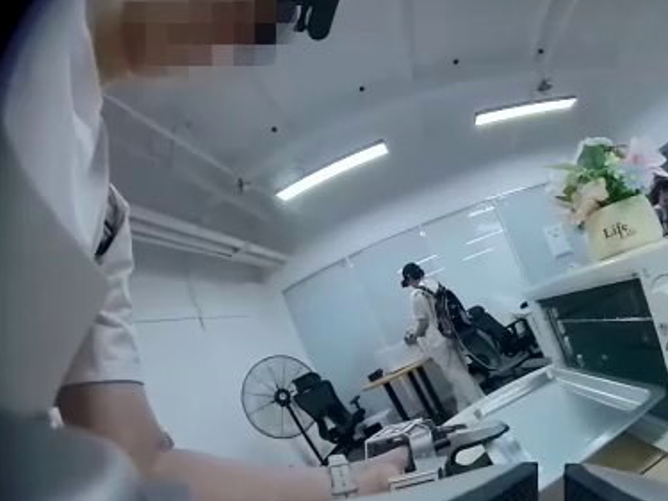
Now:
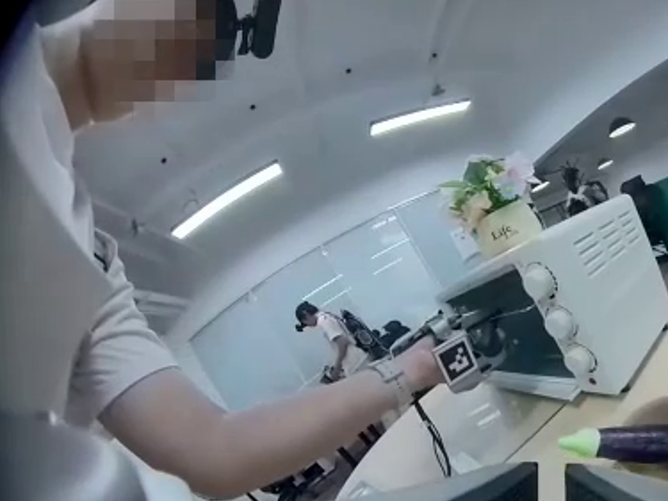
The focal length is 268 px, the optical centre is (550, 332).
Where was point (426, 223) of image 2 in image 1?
[521, 217]
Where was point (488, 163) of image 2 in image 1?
[608, 148]
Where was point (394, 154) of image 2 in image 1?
[497, 146]
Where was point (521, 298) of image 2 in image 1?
[631, 314]
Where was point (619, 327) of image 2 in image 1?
out of view
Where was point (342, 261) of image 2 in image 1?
[437, 242]
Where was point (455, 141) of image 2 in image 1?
[557, 139]
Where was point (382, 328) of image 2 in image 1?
[468, 311]
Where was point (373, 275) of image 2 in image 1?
[464, 260]
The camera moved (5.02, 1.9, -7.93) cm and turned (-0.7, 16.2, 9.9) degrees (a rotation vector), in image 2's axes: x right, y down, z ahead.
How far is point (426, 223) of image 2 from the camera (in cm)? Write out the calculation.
Same point in image 1: (521, 217)
Lens distortion: too large to triangulate
Depth by eye ≈ 368.8 cm
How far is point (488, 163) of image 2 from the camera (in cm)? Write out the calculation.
Same point in image 1: (608, 148)
Lens distortion: too large to triangulate
Depth by eye ≈ 45.5 cm
